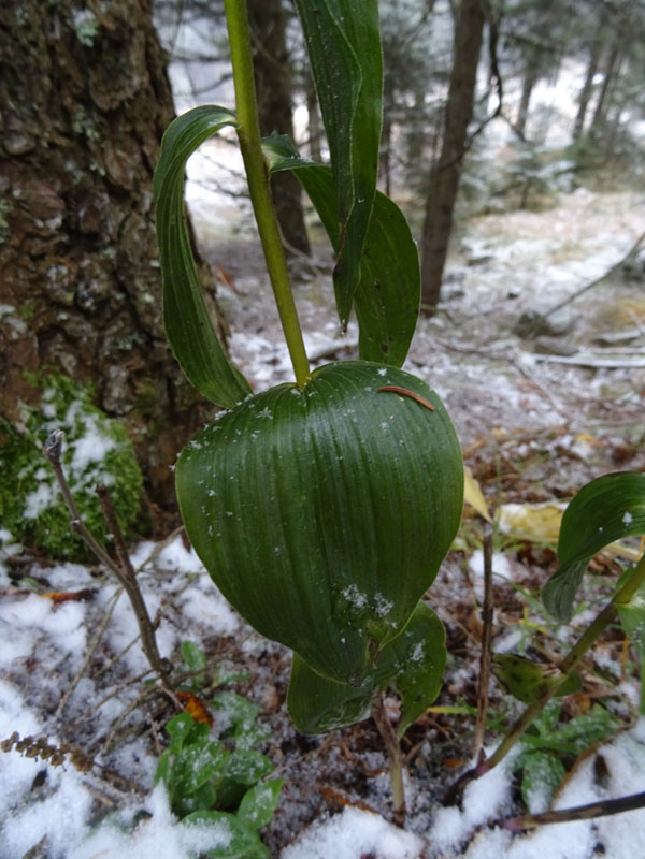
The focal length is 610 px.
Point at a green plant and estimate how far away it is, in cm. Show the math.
Position in the image: (556, 751)
Endpoints: (521, 794), (596, 704)
Apparent span = sqrt((596 - 521)^2 + (794 - 704)^2) = 117 px
Real span ≈ 5.4 cm
Distance = focal length * real span / apparent span = 610 * 5.4 / 117 = 28.2 cm
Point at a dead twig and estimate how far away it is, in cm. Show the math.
Position in the image: (484, 648)
Endpoints: (475, 759), (488, 525)
Apparent span = sqrt((488 - 475)^2 + (759 - 525)^2) = 234 px
Real span ≈ 10.0 cm
Distance = focal length * real span / apparent span = 610 * 10.0 / 234 = 26.1 cm
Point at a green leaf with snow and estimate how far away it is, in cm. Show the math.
Position in the image: (183, 268)
Endpoints: (176, 118), (204, 395)
Apparent span = sqrt((204 - 176)^2 + (395 - 118)^2) = 278 px
Real span ≈ 8.8 cm
Distance = focal length * real span / apparent span = 610 * 8.8 / 278 = 19.3 cm
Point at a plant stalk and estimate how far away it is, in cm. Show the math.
Position in the image: (392, 756)
Endpoints: (378, 692), (402, 825)
Apparent span = sqrt((402 - 378)^2 + (825 - 692)^2) = 135 px
Real span ≈ 5.6 cm
Distance = focal length * real span / apparent span = 610 * 5.6 / 135 = 25.3 cm
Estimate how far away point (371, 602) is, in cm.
17.8
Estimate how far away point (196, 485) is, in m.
0.181
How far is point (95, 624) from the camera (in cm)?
33.0
